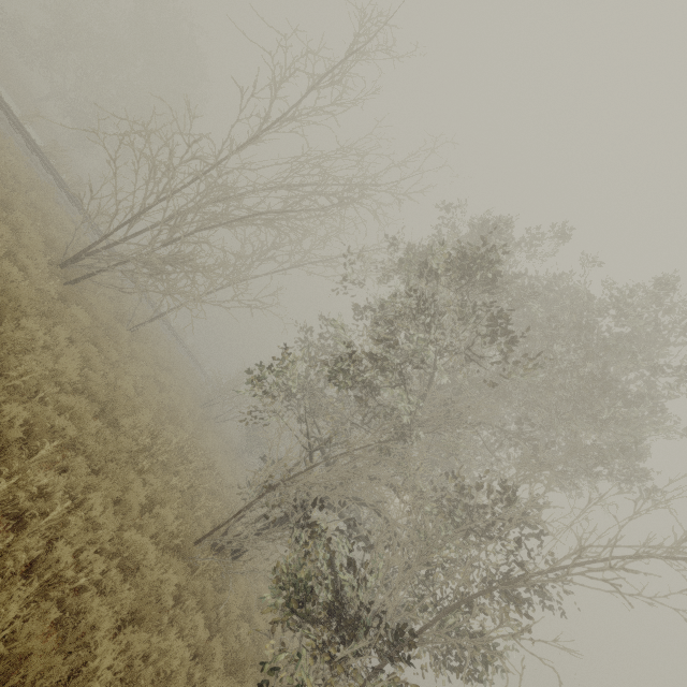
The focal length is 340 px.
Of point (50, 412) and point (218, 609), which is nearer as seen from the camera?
point (50, 412)

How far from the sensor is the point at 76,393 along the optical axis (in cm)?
845

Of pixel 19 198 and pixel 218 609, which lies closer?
pixel 218 609

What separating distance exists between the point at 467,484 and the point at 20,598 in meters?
8.22

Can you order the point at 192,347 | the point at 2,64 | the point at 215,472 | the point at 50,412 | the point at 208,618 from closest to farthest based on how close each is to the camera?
the point at 50,412 → the point at 208,618 → the point at 215,472 → the point at 2,64 → the point at 192,347

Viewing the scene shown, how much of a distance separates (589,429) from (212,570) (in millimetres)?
10674

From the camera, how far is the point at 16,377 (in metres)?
5.48

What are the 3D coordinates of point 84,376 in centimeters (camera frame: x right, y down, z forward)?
(-656, 83, 870)

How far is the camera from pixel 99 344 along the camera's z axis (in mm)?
10453

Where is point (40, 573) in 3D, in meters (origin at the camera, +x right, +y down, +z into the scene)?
(-3.77, 2.86, 4.27)

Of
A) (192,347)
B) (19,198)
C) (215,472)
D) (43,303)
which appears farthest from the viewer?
(192,347)

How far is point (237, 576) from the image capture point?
435 inches

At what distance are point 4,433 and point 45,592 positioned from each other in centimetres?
241

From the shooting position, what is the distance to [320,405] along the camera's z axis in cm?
1378

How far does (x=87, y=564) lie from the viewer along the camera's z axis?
5168 millimetres

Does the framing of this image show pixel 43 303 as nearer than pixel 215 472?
Yes

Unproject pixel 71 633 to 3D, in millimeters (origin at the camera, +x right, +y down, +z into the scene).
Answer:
(-3342, 3566, 4219)

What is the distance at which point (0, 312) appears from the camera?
617cm

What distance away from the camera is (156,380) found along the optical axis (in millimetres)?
16203

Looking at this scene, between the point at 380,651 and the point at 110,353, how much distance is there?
1094 centimetres

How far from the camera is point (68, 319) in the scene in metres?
9.28
